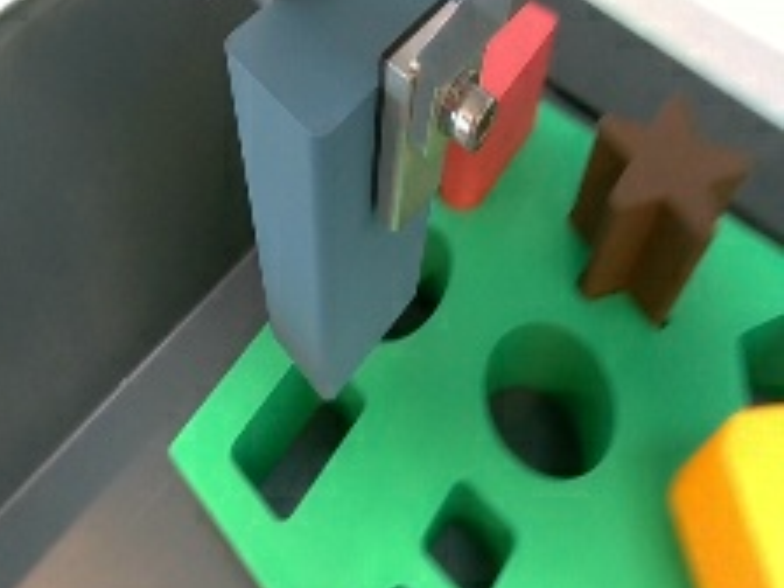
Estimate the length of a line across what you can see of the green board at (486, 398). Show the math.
Physical span ≈ 21.2 cm
Edge pixels: (220, 390), (738, 406)
Apparent span = sqrt((738 - 220)^2 + (406 - 390)^2) = 518 px
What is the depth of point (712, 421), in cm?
21.3
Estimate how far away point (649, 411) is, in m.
0.217
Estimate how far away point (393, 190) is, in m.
0.125
